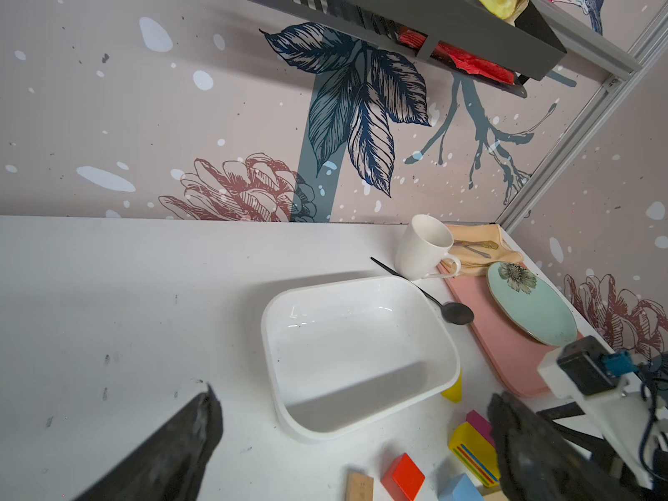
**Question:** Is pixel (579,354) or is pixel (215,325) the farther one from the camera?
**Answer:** pixel (215,325)

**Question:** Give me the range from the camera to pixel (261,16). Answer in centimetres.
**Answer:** 35.9

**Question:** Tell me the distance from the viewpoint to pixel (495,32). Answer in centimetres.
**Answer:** 27.9

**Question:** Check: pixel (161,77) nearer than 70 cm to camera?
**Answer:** yes

